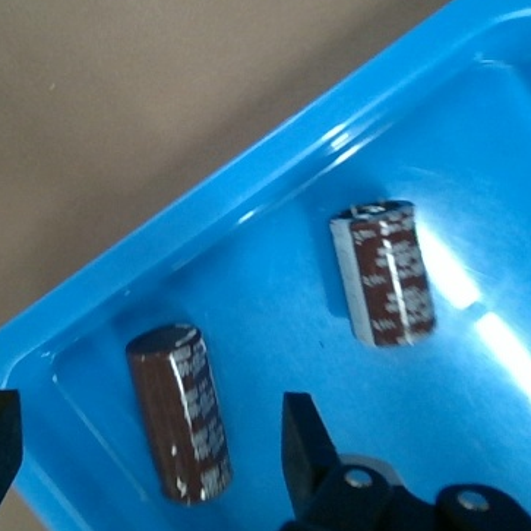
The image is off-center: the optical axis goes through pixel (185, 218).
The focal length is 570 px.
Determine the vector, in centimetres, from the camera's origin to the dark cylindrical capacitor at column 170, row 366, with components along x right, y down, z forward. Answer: (-0.6, 5.3, 20.2)
